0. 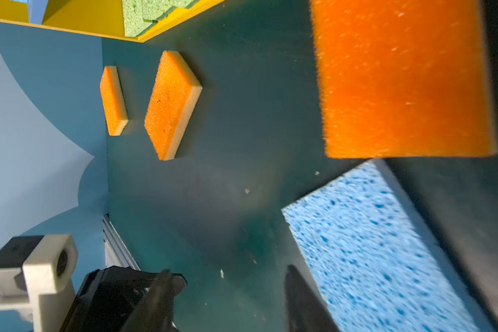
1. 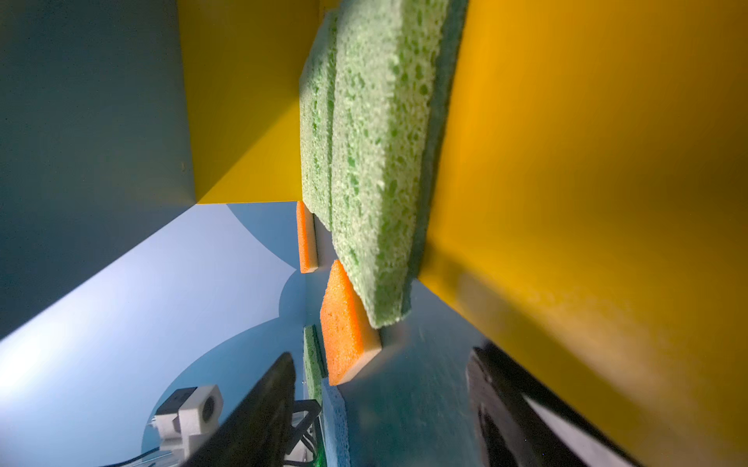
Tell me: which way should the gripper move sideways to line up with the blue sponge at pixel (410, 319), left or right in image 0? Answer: right
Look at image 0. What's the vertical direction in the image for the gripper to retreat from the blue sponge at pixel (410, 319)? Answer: up
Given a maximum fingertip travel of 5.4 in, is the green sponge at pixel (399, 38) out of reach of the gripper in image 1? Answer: nope
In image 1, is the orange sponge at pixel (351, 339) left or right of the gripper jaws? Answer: left
